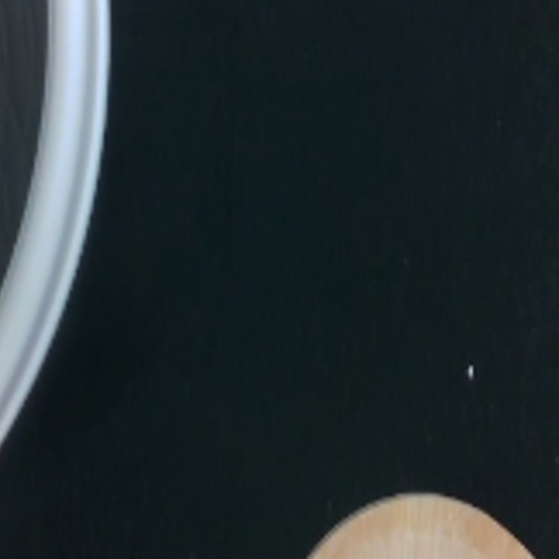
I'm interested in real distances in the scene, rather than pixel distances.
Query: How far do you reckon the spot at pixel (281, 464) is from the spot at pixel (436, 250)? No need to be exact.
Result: 8cm
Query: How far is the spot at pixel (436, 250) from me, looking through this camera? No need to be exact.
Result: Roughly 34cm.
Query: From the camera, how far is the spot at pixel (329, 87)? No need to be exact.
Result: Depth: 34cm.
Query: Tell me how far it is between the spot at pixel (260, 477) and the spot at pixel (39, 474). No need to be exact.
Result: It comes to 9cm.
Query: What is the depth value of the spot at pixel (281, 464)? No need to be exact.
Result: Estimated at 34cm.
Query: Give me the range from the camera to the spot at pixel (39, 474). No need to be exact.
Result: About 33cm from the camera.
